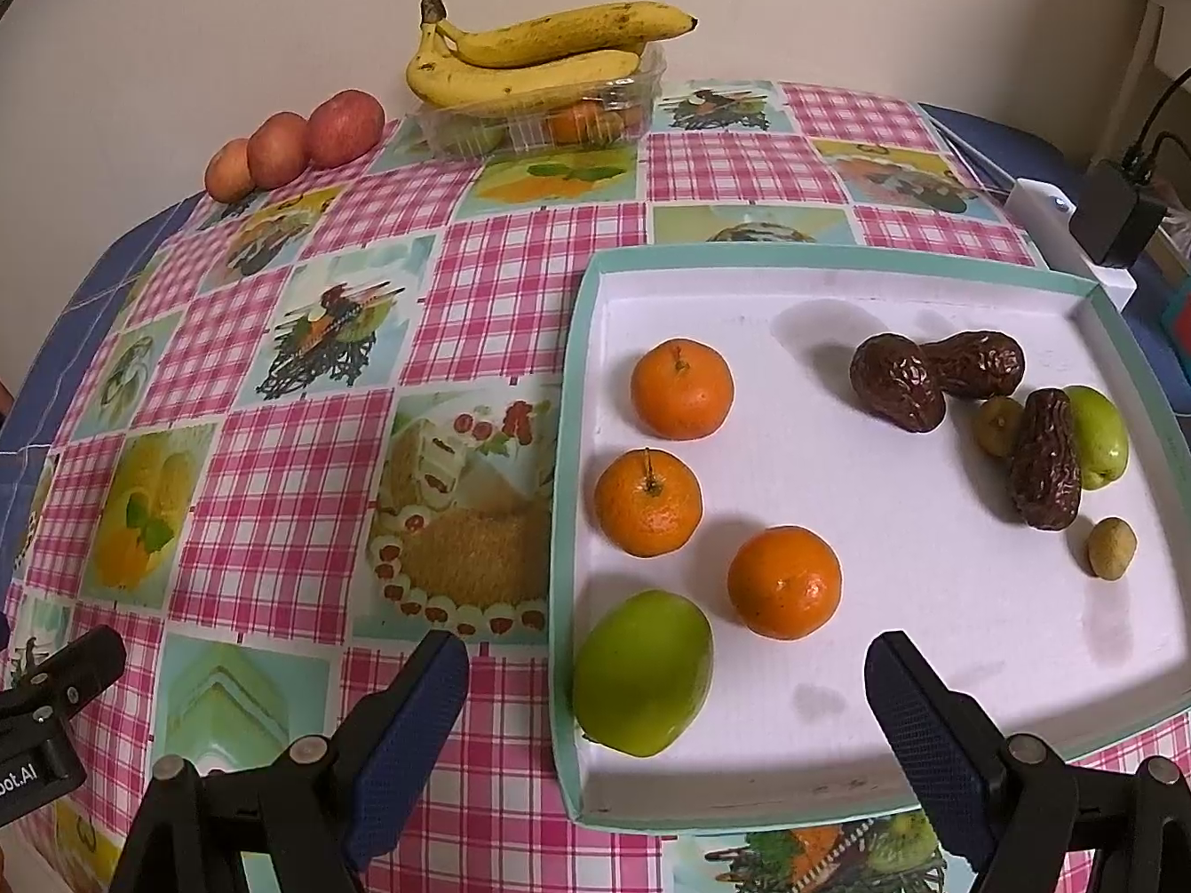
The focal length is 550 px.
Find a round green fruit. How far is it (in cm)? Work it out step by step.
Location: (644, 672)
Endpoints: (578, 649), (706, 694)
Size in the image = √((706 − 578)² + (694 − 649)²) = 136 px
True size ≈ 3.8 cm
Distance = focal length × true size / size in the image = 550 × 3.8 / 136 = 15.4 cm
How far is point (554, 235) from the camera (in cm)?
27.3
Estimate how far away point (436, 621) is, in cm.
18.3
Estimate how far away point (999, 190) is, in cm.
31.7
